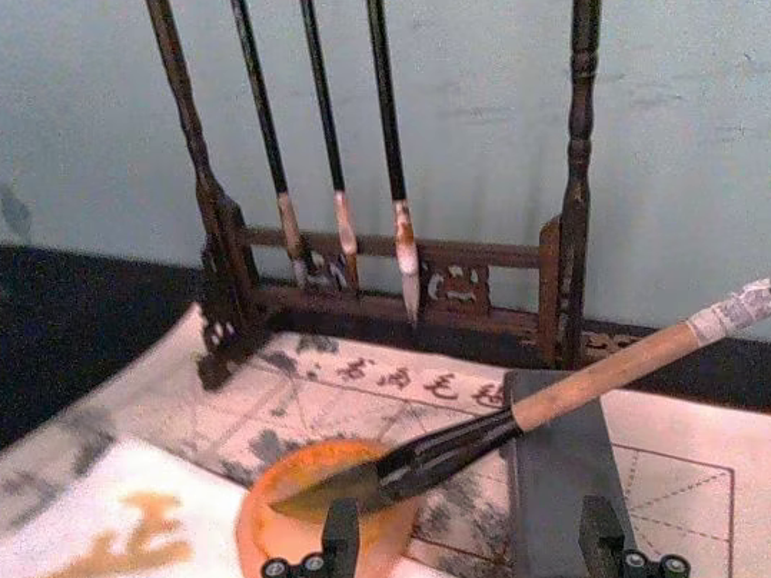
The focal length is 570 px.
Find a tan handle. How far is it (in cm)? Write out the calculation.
Pixel: (674, 342)
Opposite edges: (515, 418), (693, 333)
Apparent size = sqrt((693 - 515)^2 + (418 - 333)^2) = 197 px
Physical size: about 8.0 cm
Depth = focal length * physical size / apparent size = 570 * 8.0 / 197 = 23.1 cm
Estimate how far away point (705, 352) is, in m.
0.40
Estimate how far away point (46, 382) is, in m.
0.45
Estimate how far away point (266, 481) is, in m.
0.31
